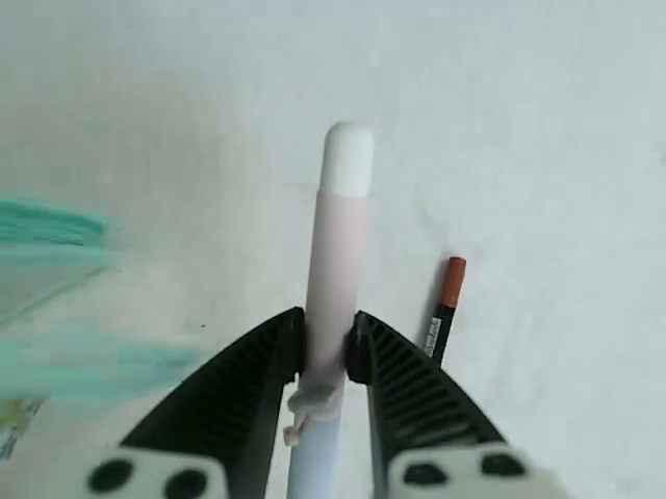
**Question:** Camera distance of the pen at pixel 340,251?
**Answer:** 12.3 centimetres

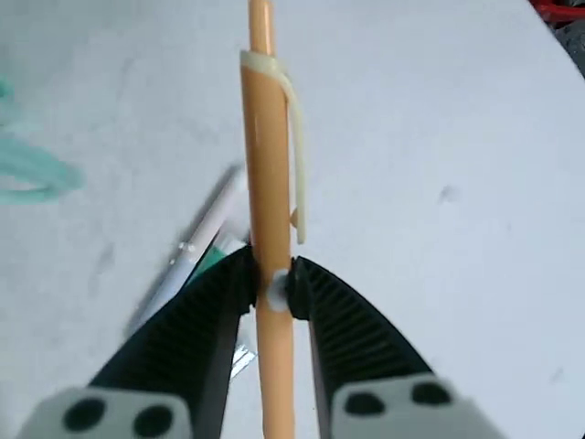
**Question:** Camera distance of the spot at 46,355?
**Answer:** 25.5 centimetres

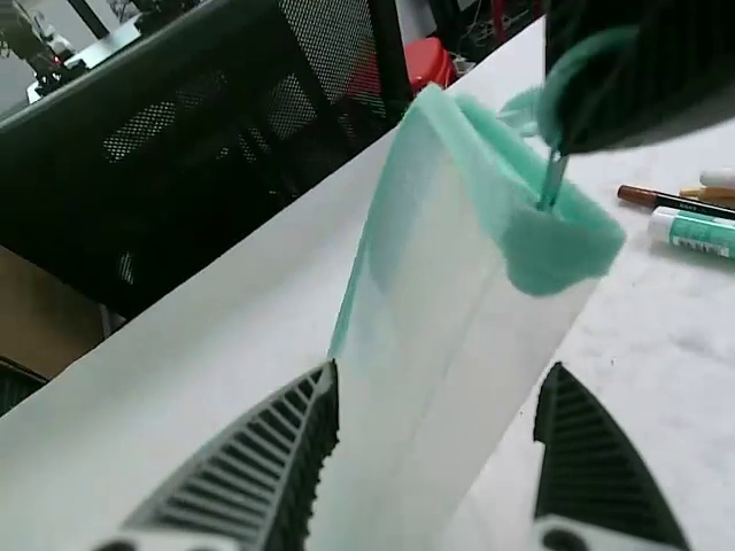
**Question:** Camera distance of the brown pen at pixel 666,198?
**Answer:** 31.2 centimetres

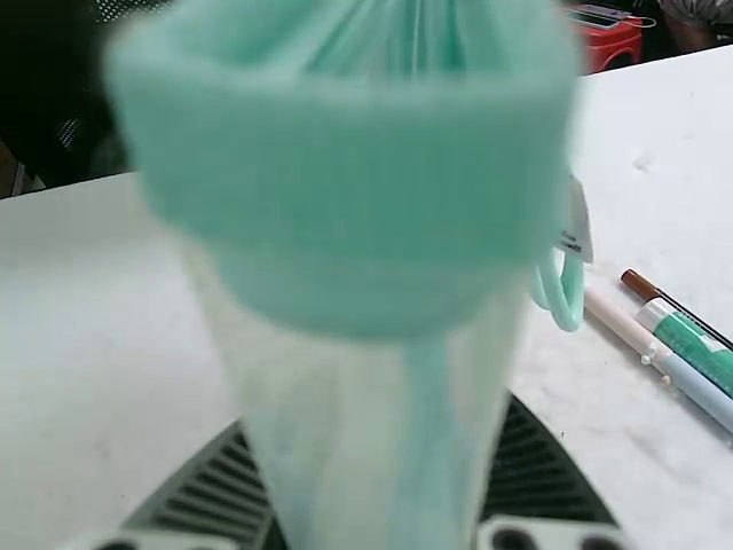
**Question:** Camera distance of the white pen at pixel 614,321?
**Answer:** 28.9 centimetres

